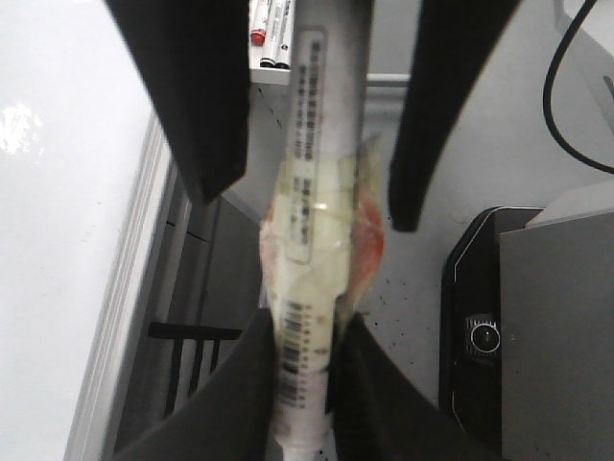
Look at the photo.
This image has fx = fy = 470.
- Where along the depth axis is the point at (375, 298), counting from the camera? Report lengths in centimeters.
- It's roughly 104 centimeters from the lens.
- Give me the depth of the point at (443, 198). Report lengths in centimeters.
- Estimated at 107 centimeters.
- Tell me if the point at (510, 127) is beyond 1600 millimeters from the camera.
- No
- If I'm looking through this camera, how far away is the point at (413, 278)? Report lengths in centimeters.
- Somewhere near 104 centimeters.
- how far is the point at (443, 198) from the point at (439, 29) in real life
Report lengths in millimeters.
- My estimate is 1043 millimeters.
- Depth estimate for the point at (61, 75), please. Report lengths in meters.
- Its depth is about 0.26 meters.
